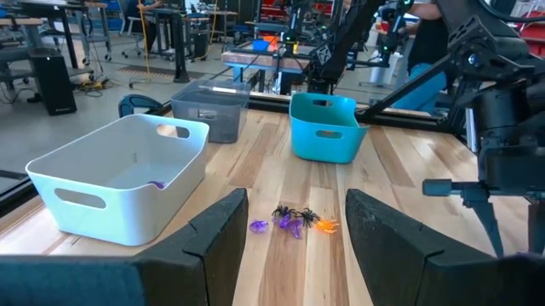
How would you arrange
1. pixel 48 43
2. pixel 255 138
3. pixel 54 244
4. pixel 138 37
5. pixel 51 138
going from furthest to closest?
pixel 138 37
pixel 48 43
pixel 51 138
pixel 255 138
pixel 54 244

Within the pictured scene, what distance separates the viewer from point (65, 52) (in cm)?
362.2

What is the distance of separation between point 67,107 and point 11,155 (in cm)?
97.5

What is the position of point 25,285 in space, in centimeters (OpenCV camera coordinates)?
(-3.2, 1.7, 3.5)

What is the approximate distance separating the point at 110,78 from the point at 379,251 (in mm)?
4893

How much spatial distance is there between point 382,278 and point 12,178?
2520 millimetres

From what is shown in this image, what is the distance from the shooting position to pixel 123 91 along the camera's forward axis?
375.1 cm

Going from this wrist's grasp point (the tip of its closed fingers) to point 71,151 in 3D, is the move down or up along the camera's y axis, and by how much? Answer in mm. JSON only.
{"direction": "up", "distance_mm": 24}

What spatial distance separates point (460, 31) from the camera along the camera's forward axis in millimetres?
361

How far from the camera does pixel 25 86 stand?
128.98 inches

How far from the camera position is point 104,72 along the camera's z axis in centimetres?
423.7

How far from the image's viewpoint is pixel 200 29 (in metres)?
4.666

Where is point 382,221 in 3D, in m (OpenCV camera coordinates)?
(0.030, 0.019, 0.077)

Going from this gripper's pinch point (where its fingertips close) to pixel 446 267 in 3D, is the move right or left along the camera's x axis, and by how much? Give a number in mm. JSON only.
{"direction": "right", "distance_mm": 24}

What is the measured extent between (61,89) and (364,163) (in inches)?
132.17

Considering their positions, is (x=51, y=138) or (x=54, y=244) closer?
(x=54, y=244)

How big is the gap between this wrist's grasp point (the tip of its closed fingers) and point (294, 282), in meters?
0.203

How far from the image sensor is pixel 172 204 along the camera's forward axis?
0.337 m

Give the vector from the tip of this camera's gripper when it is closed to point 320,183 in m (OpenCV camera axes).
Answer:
(0.065, 0.026, 0.344)

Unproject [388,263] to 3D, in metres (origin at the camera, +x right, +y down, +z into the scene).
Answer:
(0.031, 0.029, 0.074)

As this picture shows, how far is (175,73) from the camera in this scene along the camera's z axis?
14.655 feet

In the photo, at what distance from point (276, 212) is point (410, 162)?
0.323 metres

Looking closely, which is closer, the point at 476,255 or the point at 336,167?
the point at 476,255

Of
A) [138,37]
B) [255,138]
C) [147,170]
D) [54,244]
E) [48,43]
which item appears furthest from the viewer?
[138,37]

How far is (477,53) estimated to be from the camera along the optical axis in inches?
13.11

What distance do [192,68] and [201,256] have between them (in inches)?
199.78

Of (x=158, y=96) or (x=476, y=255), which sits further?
(x=158, y=96)
